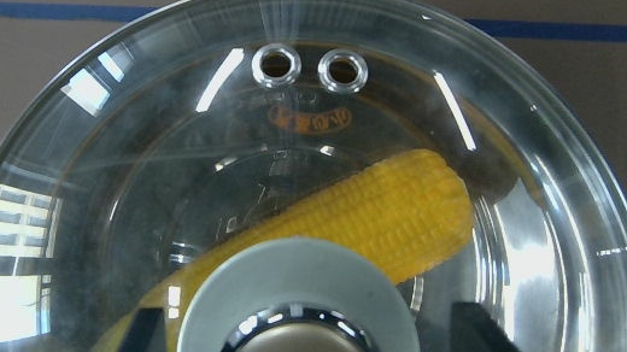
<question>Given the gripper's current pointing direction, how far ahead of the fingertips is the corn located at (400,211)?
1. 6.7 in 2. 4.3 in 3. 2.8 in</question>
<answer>3.</answer>
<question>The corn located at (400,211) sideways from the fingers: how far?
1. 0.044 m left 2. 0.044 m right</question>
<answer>2.</answer>
